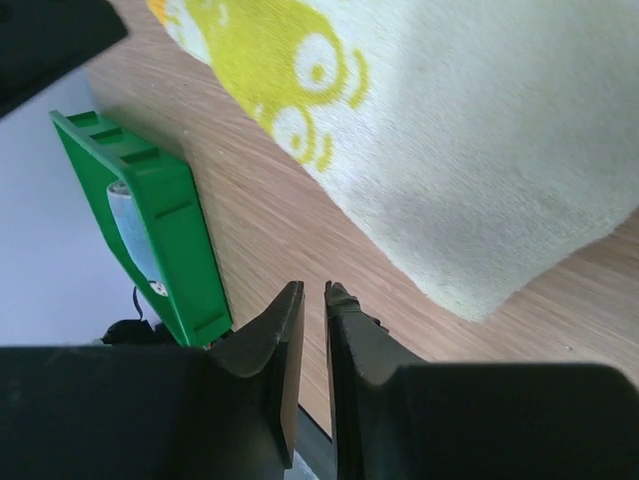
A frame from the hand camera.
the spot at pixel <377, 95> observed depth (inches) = 5.9
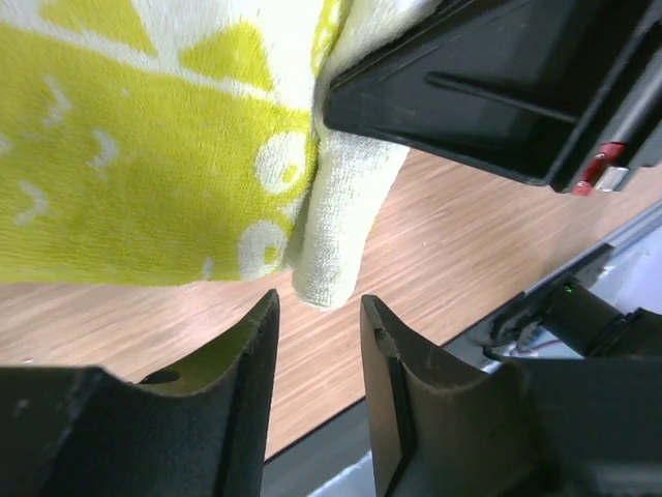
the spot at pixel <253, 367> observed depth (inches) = 3.4
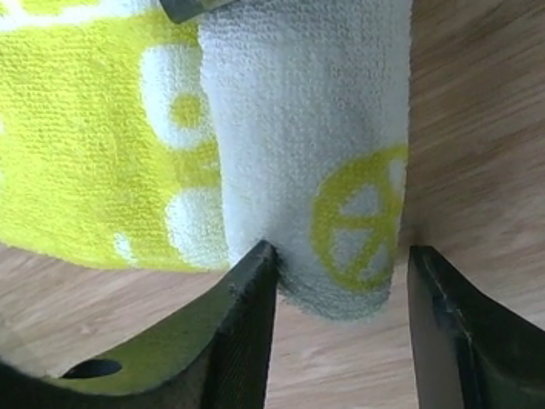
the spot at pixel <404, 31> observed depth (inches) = 4.6
